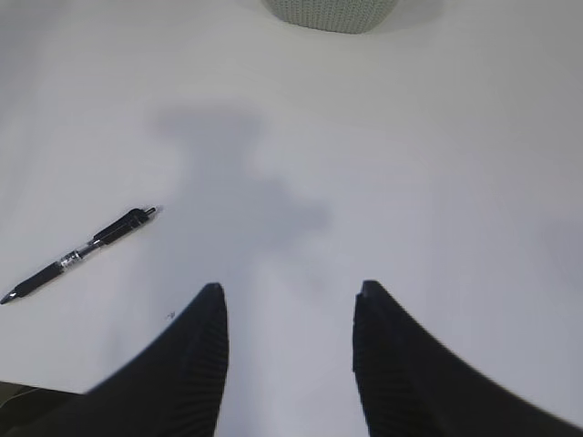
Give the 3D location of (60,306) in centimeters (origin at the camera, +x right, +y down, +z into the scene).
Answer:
(-20.2, 9.1, 39.2)

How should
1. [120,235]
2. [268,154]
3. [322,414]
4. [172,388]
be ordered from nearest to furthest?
[172,388] < [322,414] < [120,235] < [268,154]

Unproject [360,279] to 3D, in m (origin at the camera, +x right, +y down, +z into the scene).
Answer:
(0.061, 0.071, 0.405)

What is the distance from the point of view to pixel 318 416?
1.231 ft

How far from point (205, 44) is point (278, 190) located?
0.174 metres

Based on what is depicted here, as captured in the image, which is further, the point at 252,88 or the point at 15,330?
the point at 252,88

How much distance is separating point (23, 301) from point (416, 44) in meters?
0.448

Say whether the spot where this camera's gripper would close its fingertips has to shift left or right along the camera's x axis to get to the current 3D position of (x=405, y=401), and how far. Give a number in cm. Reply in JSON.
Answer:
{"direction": "right", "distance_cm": 2.0}

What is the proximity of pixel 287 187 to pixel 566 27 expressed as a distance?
346 mm

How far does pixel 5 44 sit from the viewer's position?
45.5 cm

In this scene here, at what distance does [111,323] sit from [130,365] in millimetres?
344

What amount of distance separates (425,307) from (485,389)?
0.346 metres

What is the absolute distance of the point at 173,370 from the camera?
7.6cm

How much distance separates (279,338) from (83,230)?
20.2cm

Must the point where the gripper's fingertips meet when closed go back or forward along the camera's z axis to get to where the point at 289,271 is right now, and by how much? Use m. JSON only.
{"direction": "forward", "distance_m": 0.283}

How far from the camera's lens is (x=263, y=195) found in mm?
422

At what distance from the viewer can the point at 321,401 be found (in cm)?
37.8

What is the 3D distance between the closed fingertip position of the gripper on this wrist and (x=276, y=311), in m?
0.284

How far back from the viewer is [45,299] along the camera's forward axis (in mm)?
393

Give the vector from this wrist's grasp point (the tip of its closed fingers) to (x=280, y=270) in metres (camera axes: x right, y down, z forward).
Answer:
(-0.011, 0.037, 0.283)

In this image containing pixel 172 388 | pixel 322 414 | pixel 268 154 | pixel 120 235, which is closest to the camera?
pixel 172 388

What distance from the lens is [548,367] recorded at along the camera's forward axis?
1.283 feet

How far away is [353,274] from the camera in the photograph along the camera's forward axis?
406 mm

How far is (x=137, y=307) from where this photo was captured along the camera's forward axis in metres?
0.393

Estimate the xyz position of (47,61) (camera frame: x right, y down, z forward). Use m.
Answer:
(-0.246, -0.141, 0.452)

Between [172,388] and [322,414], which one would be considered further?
[322,414]
